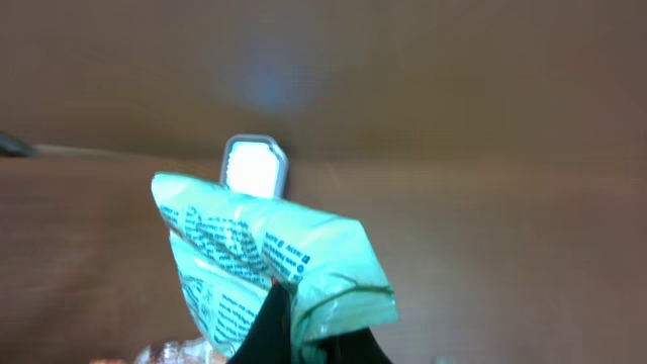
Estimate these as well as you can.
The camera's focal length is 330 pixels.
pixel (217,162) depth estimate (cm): 62
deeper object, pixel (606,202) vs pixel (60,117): pixel (60,117)
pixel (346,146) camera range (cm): 59
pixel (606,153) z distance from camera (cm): 51
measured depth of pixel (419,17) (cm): 37
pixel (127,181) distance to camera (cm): 63
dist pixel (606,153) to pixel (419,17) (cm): 39
